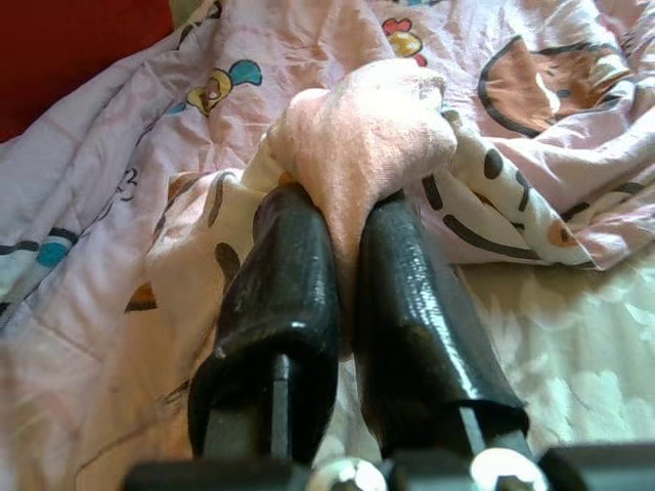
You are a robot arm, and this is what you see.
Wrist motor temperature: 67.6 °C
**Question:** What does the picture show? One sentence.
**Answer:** A gripper with two shiny black fingers is pinching a bunched-up fold of pink cartoon-print fabric.

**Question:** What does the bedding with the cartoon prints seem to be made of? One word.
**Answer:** Fabric

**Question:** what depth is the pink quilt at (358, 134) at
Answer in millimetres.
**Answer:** 71

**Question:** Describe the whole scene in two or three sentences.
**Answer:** A black two-fingered gripper is holding a gathered piece of pink fabric printed with cartoon characters. The rest of the fabric is spread in wrinkles over a pale patterned sheet. Something red is visible in the top left corner, and bright light falls across the scene.

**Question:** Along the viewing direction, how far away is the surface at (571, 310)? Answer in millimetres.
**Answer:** 350

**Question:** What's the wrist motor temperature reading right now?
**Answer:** The wrist motor temperature reads 67.6 °C.

